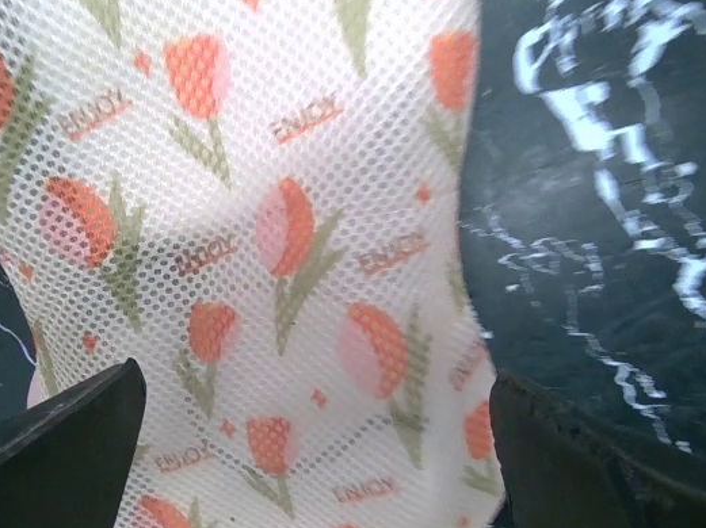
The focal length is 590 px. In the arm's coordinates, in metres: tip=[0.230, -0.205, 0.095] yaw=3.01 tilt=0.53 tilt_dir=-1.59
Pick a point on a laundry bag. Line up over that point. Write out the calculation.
Laundry bag: pixel (186, 129)
Where the gripper would land: (323, 323)
Gap right in the image ≈ -0.042 m
Gap up in the image ≈ 0.057 m
Image right, in the arm's axes = (cos(yaw), sin(yaw)) = (cos(3.01), sin(3.01)) = (-0.991, 0.131)
Image up, in the arm's axes = (-sin(yaw), cos(yaw)) = (-0.131, -0.991)
Move = gap right * image right + gap up * image up = -0.042 * (-0.991, 0.131) + 0.057 * (-0.131, -0.991) = (0.034, -0.062) m
Goal = tip + move = (0.230, -0.205) + (0.034, -0.062) = (0.264, -0.267) m
Length of the move = sqrt(0.034^2 + (-0.062)^2) = 0.071 m
Lined up already (within 0.02 m)? 0.071 >= 0.02, so no
